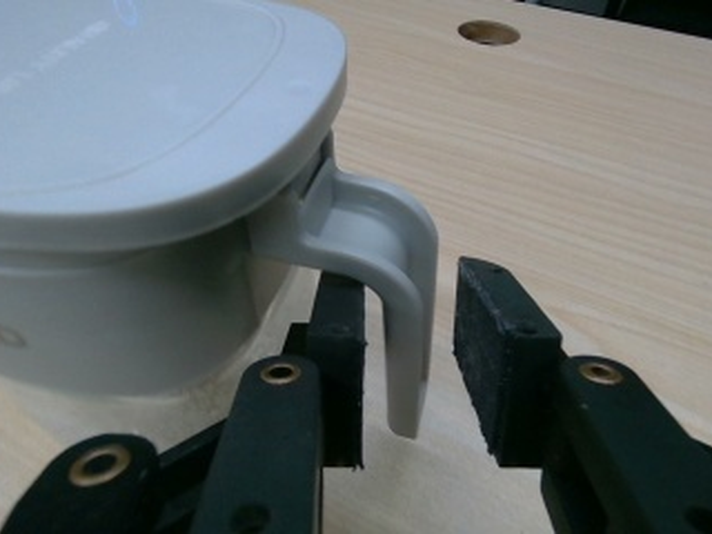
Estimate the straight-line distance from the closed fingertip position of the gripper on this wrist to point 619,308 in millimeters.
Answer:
124

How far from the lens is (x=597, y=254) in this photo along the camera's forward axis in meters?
0.212

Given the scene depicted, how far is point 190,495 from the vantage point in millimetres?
65

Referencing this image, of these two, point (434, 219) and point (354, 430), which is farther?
point (434, 219)

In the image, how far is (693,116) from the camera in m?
0.295

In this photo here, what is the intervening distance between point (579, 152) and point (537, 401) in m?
0.228

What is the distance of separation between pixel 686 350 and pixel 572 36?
0.292m

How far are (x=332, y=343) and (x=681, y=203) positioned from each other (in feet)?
0.780

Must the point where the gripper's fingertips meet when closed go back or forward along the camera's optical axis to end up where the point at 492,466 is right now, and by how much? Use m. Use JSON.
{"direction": "forward", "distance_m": 0.036}

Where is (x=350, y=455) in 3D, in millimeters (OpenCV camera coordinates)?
(-1, 30, 78)

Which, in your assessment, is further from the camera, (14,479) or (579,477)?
(14,479)

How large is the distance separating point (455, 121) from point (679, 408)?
0.189 m

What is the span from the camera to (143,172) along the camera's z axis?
63 mm

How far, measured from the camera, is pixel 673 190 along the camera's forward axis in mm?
244

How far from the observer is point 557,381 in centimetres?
7.2

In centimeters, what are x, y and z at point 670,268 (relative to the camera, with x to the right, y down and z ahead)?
(13.8, 0.1, 20.7)

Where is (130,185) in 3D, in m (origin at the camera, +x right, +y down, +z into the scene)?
(-0.030, -0.011, 0.064)

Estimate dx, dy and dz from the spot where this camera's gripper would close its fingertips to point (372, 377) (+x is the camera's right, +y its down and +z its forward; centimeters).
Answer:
(-0.6, 3.2, 5.7)

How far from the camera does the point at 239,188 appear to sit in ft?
0.217

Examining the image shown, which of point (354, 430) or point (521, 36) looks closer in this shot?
point (354, 430)

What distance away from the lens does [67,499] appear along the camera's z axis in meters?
0.053

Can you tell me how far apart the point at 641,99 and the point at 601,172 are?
98mm

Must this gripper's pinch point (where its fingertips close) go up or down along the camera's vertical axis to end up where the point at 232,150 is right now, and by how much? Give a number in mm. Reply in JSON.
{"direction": "up", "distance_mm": 25}

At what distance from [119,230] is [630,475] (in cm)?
7.0

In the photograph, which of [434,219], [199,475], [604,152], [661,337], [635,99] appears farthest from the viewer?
[635,99]

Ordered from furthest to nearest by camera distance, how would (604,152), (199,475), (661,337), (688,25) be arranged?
1. (688,25)
2. (604,152)
3. (661,337)
4. (199,475)

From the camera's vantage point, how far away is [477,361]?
0.290 ft
